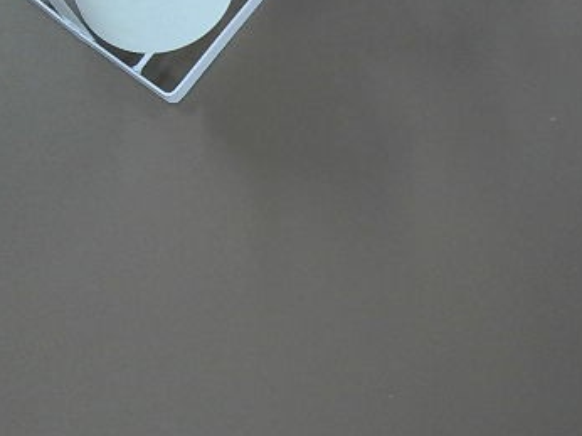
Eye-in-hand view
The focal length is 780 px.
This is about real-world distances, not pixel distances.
> The point at (258, 268) from the point at (349, 327), distance? No need to be exact. Write numbers in words.
six centimetres
> distance camera the point at (349, 327)
No need to be exact. Write numbers in words.
forty-one centimetres
> Has the point at (310, 29) got more than 33 centimetres of space between it and the camera? True or false?
true
> How far from the camera would you say the point at (258, 268) is? No need to be exact. Write numbers in words.
forty-two centimetres
